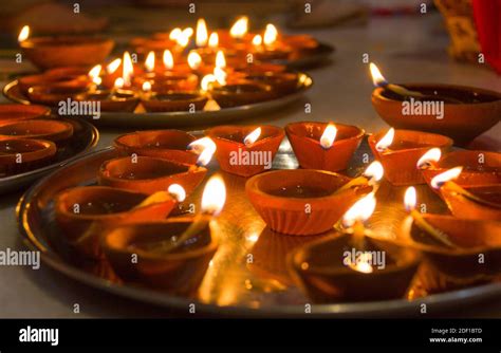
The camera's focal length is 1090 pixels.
Seen from the camera, which is farther off, the lit clay lamp @ 305,198 or the clay lamp @ 354,263? Format: JSON Answer: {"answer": "lit clay lamp"}
distance from camera to pixel 321,149? Report lengths in centimeters. Format: JSON Answer: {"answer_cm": 72.2}
Pixel 246,253 or pixel 239,117: which one is farther away from the camera? Format: JSON Answer: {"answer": "pixel 239,117"}
How much distance separates the camera from the flame @ 214,196? Report lengths in centimeters. Format: JSON Answer: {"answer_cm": 58.1}
How far does the burning wick @ 421,220 lie from the point of view of this shot? Report lengths in centimeters. Format: JSON Answer: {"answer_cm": 56.6}
I need the actual distance from the clay lamp @ 354,263 to the flame @ 214,196, not the on-screen one. Report lengths in centimeters. Format: JSON Answer: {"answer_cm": 8.6}
How far is pixel 462,254 from where the picture was taken? Report lengths in centimeters. Format: JSON Answer: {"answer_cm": 53.6}
